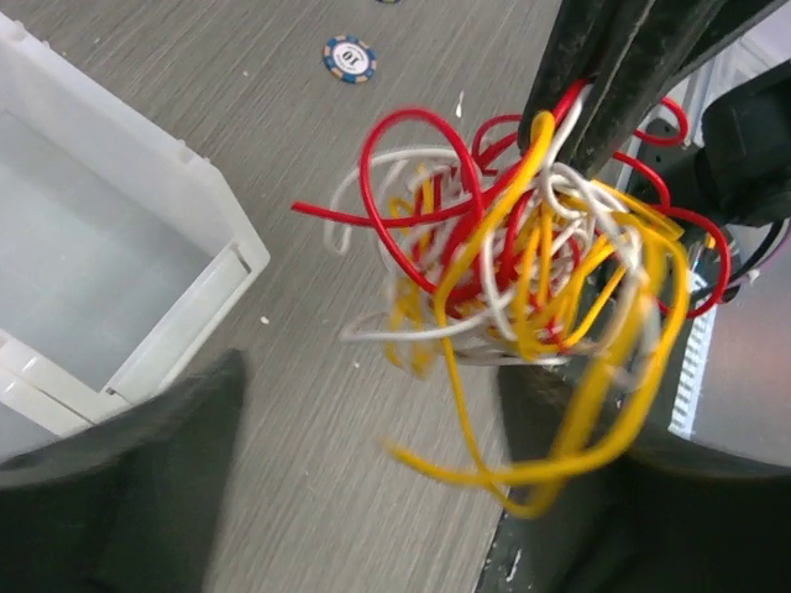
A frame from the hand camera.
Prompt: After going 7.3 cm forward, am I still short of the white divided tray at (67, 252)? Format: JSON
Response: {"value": true}

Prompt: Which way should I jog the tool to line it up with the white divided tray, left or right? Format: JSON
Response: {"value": "left"}

